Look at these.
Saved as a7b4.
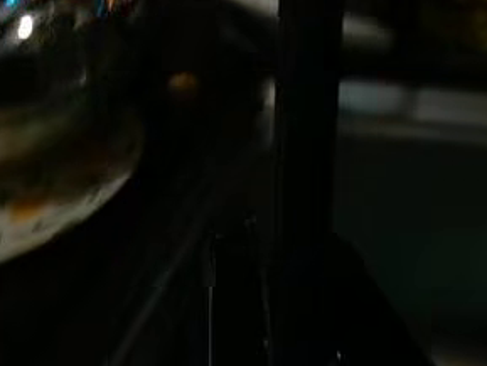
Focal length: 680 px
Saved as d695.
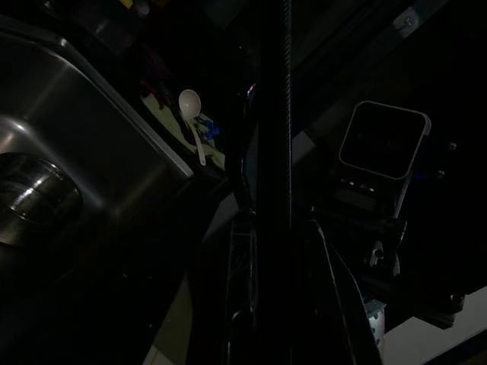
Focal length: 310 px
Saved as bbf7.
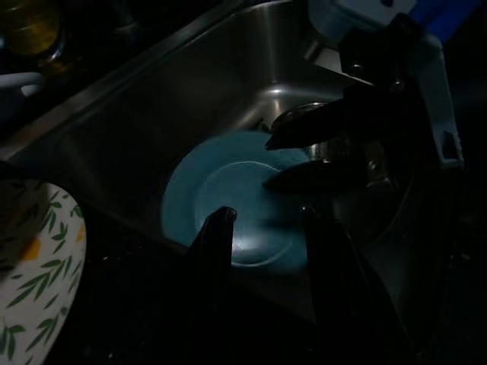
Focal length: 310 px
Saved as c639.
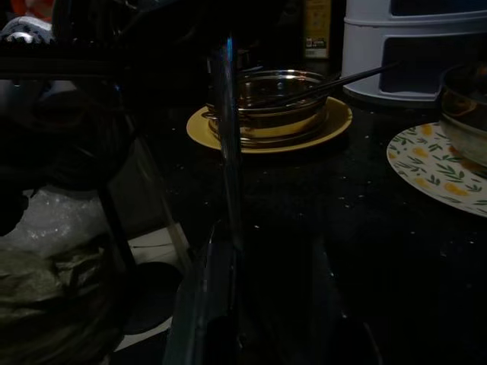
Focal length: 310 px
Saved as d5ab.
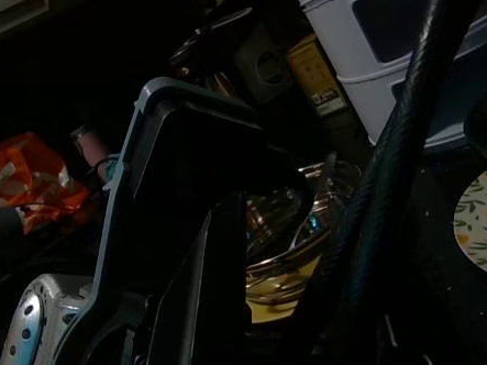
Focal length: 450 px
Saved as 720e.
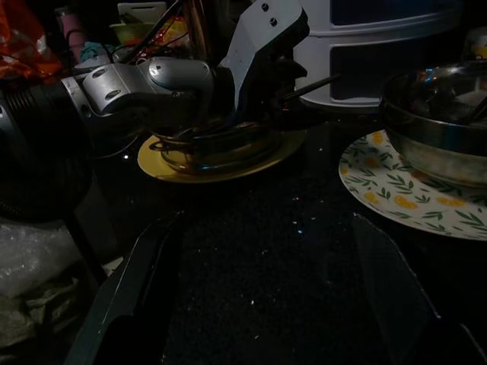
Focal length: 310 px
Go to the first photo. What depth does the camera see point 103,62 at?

About 26.6 centimeters.

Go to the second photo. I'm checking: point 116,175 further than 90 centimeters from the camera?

No.

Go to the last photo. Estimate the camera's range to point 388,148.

Depth: 32.5 centimeters.

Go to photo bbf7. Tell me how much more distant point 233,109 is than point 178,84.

11.6 centimeters behind.

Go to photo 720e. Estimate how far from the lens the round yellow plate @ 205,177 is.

The camera is 32.2 centimeters from the round yellow plate @ 205,177.

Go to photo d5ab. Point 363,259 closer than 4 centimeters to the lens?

No.

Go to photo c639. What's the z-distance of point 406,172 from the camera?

I'd say 28.3 centimeters.

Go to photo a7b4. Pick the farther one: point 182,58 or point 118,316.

Point 182,58 sits farther back.

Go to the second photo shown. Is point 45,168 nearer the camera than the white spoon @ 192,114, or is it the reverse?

Point 45,168 sits closer.

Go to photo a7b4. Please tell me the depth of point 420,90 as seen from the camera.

Roughly 39.1 centimeters.

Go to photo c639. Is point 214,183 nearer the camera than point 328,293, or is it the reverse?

The nearer one is point 328,293.

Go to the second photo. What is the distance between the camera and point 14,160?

The depth is 50.0 centimeters.

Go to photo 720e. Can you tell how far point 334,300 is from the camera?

The camera is 19.5 centimeters from point 334,300.

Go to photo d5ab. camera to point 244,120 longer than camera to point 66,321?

No.

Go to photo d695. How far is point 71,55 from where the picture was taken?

It's roughly 59.0 centimeters from the lens.

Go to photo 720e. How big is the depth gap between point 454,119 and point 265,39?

Depth difference is 4.5 centimeters.

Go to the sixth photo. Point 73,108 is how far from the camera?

Looks like 22.2 centimeters.

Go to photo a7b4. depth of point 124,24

It's about 27.0 centimeters away.

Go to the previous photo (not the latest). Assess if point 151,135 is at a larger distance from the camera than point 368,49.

No.

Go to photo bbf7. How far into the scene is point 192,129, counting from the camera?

49.0 centimeters from the camera.

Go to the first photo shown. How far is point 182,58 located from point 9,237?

Approximately 18.4 centimeters.

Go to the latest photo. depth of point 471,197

The camera is 24.4 centimeters from point 471,197.

